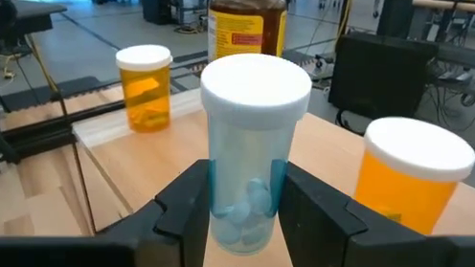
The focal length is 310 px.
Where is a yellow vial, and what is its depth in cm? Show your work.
Location: (143, 59)
Endpoints: (144, 45), (144, 131)
Size in the image = 131 − 45 = 86 px
Actual size ≈ 7.5 cm
Depth = focal length × actual size ÷ size in the image = 310 × 7.5 ÷ 86 = 27.0 cm
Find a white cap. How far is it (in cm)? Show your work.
Location: (255, 85)
Endpoints: (201, 91), (309, 91)
Size in the image = 309 − 201 = 108 px
Actual size ≈ 2.7 cm
Depth = focal length × actual size ÷ size in the image = 310 × 2.7 ÷ 108 = 7.8 cm
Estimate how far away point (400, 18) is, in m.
2.562
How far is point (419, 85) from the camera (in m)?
2.044
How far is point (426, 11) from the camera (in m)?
2.444
